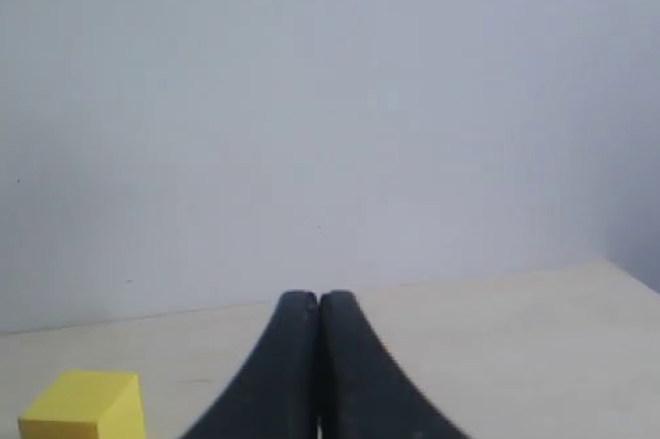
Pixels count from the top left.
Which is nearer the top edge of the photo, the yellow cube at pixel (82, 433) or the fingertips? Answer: the fingertips
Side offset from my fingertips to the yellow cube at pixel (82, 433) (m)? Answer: left 0.150 meters
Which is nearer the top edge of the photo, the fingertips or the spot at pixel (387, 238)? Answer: the spot at pixel (387, 238)
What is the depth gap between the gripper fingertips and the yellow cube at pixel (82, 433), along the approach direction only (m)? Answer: 0.241 meters
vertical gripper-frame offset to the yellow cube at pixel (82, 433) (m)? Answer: down 0.246 meters
